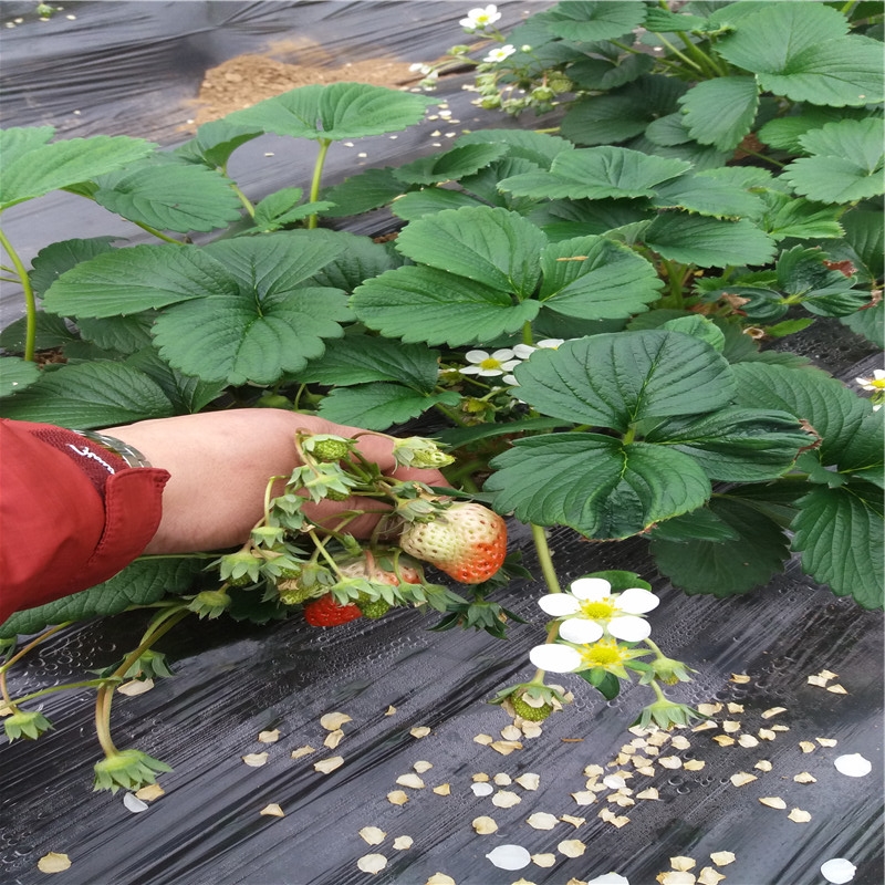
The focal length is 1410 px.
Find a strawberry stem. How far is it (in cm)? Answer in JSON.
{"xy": [545, 559], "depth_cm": 48.2}
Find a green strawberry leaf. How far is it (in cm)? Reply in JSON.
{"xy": [625, 378], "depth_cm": 44.9}
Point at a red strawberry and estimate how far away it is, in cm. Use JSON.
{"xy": [460, 542], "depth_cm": 44.5}
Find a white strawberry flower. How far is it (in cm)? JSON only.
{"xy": [600, 611], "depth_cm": 41.8}
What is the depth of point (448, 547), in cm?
44.4
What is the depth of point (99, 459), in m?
0.42
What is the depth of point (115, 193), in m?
0.58
